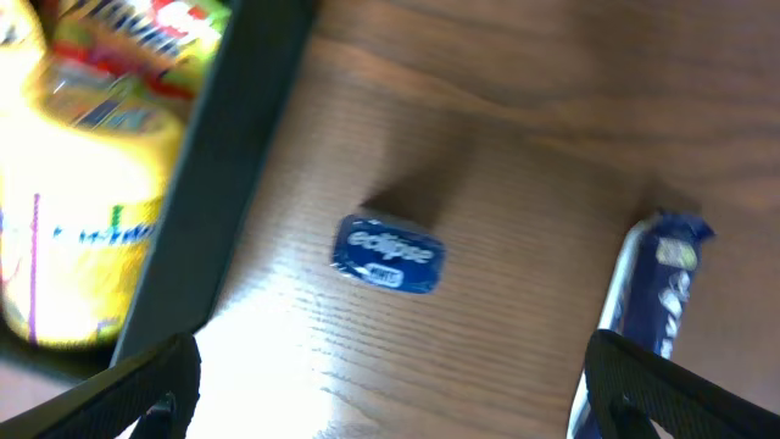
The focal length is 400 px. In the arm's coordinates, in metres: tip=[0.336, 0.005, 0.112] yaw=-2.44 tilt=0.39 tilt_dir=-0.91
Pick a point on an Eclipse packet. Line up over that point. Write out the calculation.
Eclipse packet: at (388, 255)
Spot straight below the gripper: (383, 272)
Gap right in the image ≈ 0.001 m
Gap up in the image ≈ 0.020 m
Image right, in the arm's axes = (cos(yaw), sin(yaw)) = (cos(-2.44), sin(-2.44)) = (-0.764, -0.645)
Image up, in the arm's axes = (-sin(yaw), cos(yaw)) = (0.645, -0.764)
Move = gap right · image right + gap up · image up = 0.001 · (-0.764, -0.645) + 0.020 · (0.645, -0.764) = (0.012, -0.016) m
Goal = tip + move = (0.336, 0.005) + (0.012, -0.016) = (0.348, -0.011) m
Length of the move = √(0.012² + (-0.016)²) = 0.02000 m
Lined up already (within 0.02 m)? 0.02000 ≥ 0.02, so no
